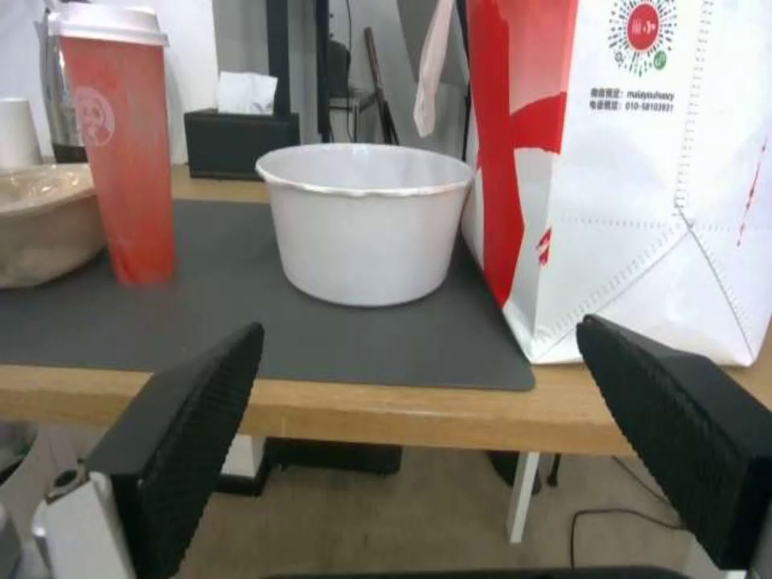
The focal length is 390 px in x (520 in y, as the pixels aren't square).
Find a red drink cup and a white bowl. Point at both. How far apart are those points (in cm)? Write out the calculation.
Red drink cup: at (113, 45), depth ≈ 31.2 cm
White bowl: at (366, 214), depth ≈ 33.4 cm
Difference across the image ≈ 22.6 cm
Depth difference = 33.4 - 31.2 = 2.2 cm
Straight-line distance = sqrt(difference across the image^2 + depth difference^2) = sqrt(22.6^2 + 2.2^2) = 22.7 cm
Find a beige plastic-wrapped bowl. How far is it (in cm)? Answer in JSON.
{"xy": [52, 234], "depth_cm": 36.4}
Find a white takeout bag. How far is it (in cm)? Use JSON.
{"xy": [620, 147], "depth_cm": 27.8}
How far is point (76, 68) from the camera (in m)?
0.315
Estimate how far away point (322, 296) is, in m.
0.380
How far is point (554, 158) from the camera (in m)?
0.283
